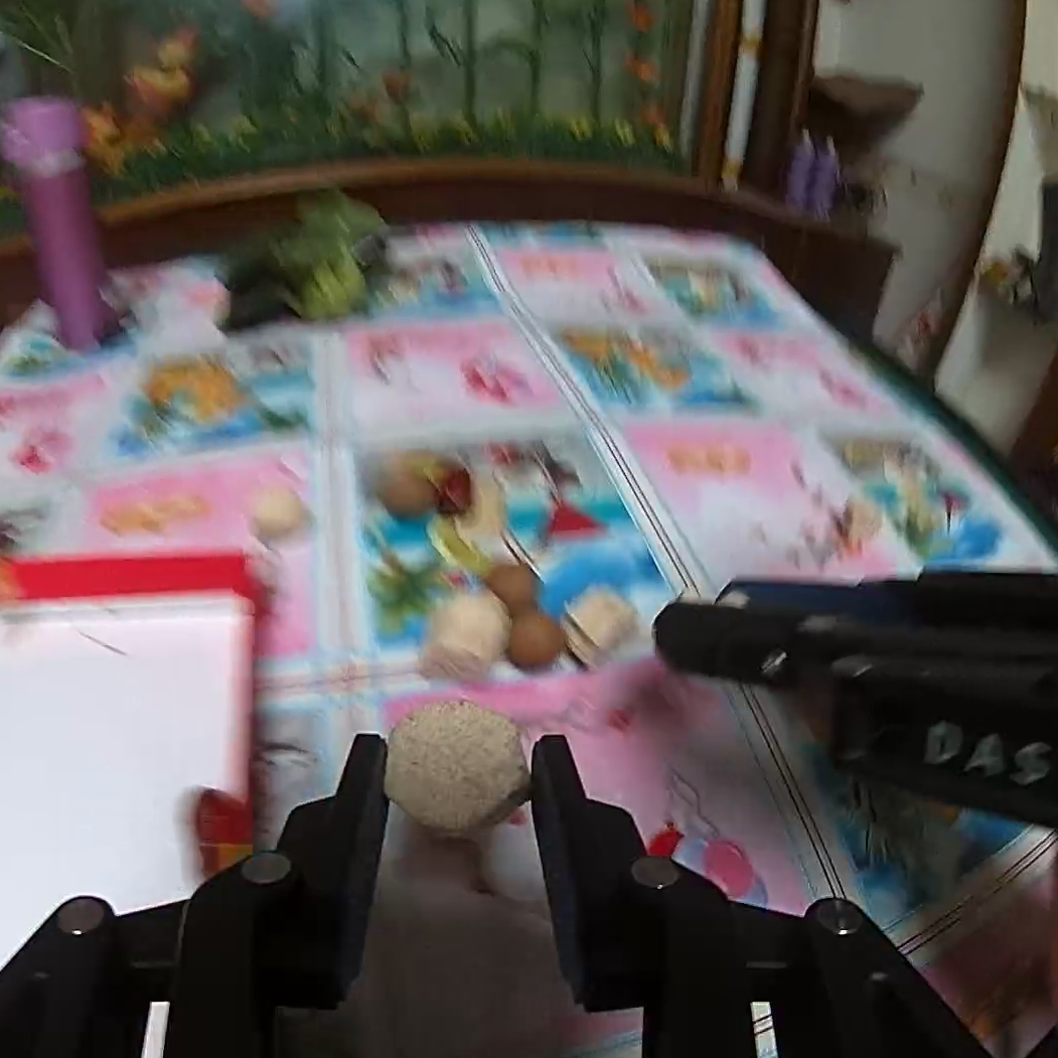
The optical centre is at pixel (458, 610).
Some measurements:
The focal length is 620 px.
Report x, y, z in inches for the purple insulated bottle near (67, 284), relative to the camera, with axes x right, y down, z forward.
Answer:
(-12.0, -9.8, 14.6)
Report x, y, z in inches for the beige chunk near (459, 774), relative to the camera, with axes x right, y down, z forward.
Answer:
(0.0, 1.2, 4.3)
